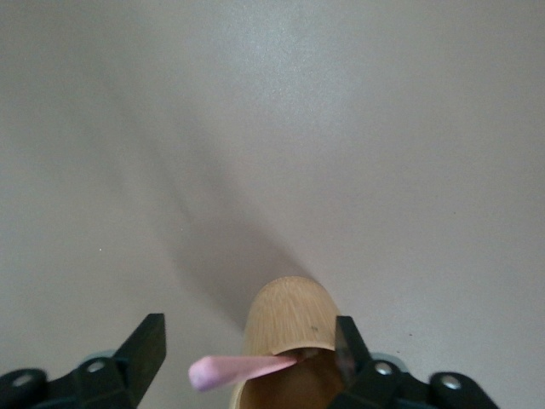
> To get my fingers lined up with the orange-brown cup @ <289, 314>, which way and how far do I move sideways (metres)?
I'd say 0.021 m right.
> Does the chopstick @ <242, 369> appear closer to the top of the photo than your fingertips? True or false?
False.
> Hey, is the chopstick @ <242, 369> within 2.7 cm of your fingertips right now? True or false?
false
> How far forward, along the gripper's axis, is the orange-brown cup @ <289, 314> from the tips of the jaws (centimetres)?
Still 4.1 cm.
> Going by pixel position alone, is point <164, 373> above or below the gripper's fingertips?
Point <164, 373> appears below the gripper's fingertips in the image.
